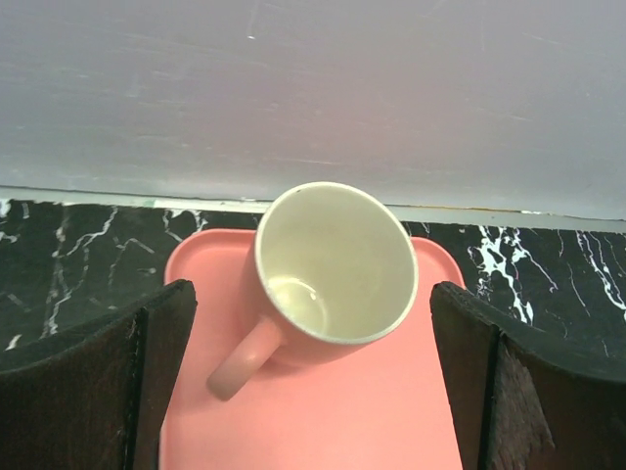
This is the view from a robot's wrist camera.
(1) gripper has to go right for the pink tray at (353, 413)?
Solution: Yep.
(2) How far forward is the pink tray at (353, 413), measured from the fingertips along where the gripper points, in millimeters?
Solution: About 6 millimeters.
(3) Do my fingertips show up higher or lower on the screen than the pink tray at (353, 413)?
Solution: Higher.
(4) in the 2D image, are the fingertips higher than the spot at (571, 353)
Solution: Yep.
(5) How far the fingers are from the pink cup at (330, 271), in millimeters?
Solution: About 112 millimeters.
